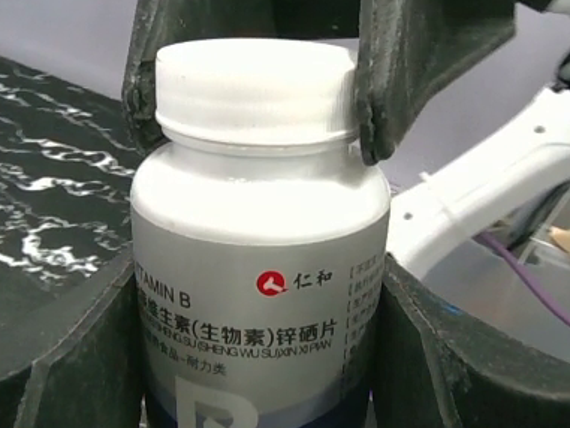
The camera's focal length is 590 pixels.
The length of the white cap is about 3.3 centimetres.
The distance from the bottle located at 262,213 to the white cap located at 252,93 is 1.9 centimetres.
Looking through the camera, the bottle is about 9.6 centimetres away.
